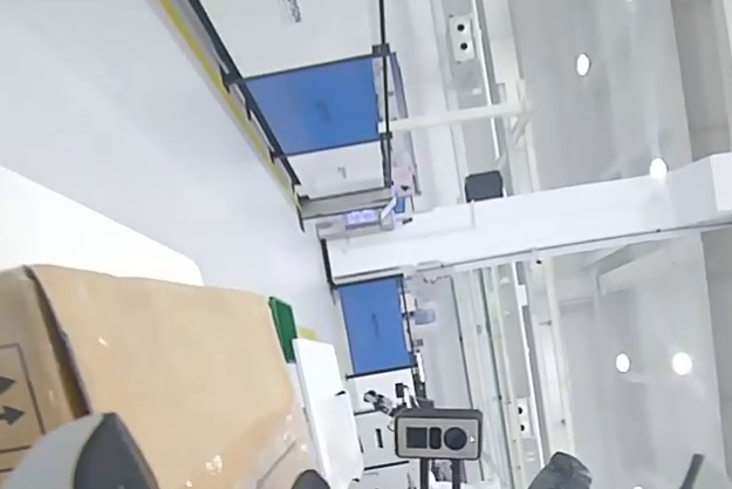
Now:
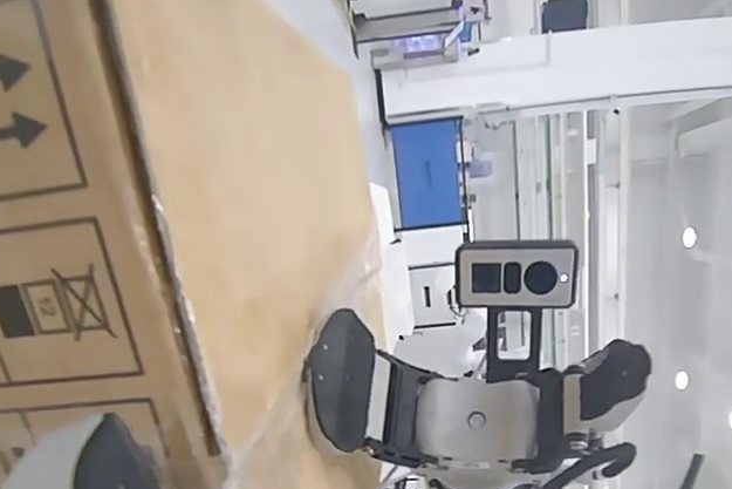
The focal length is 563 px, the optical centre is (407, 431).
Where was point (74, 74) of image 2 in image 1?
[41, 384]
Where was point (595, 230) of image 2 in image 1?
[535, 363]
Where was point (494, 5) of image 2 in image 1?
[423, 181]
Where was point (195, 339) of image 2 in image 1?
out of view
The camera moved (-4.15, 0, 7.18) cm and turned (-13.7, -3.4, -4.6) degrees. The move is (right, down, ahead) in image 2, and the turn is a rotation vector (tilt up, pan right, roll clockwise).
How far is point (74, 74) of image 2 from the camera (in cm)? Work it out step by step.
Match in image 1: (41, 384)
Lens distortion: too large to triangulate
Depth ~ 9.7 cm
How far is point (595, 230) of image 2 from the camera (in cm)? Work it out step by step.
Match in image 1: (535, 363)
Lens distortion: small
With the camera's turn undone = (535, 363) rotated by (13.7, 3.4, 4.6) degrees = (591, 230)
Parallax in x = 591 - 595 = -4 px, too small to triangulate
Depth ~ 605.2 cm
